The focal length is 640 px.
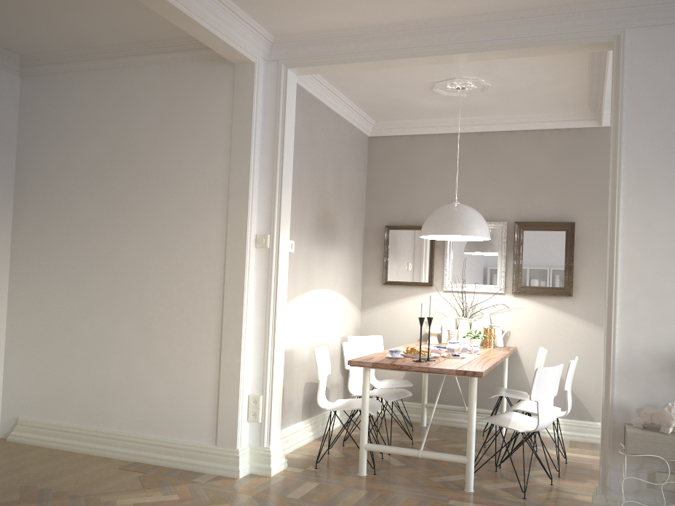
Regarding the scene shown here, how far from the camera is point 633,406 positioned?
335cm

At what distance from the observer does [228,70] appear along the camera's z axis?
4215 millimetres

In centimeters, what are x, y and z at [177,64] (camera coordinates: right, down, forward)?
(-107, -126, 436)

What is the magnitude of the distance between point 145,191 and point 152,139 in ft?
1.17

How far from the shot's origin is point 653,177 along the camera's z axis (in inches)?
133

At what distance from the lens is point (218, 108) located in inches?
166

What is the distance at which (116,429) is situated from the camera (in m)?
4.36

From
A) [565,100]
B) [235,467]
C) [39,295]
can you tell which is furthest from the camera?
[565,100]

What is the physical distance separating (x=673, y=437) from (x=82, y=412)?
3667mm

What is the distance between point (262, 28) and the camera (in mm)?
4010

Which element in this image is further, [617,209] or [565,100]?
[565,100]

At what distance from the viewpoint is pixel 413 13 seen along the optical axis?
146 inches

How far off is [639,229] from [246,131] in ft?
7.82

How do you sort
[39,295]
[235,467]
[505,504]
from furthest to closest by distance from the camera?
[39,295] → [235,467] → [505,504]

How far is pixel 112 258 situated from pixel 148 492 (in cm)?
163

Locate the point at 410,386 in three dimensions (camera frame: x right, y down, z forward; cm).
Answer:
(63, 115, 551)

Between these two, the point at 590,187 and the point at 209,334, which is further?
the point at 590,187

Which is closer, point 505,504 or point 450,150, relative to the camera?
point 505,504

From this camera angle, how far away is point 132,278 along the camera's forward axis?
4.39 meters

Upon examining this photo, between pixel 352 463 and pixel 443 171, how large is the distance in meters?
2.83

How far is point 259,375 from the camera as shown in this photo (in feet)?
13.6

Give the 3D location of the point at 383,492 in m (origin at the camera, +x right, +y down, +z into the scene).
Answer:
(0.27, 1.43, 3.80)

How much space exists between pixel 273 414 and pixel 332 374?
56.6 inches
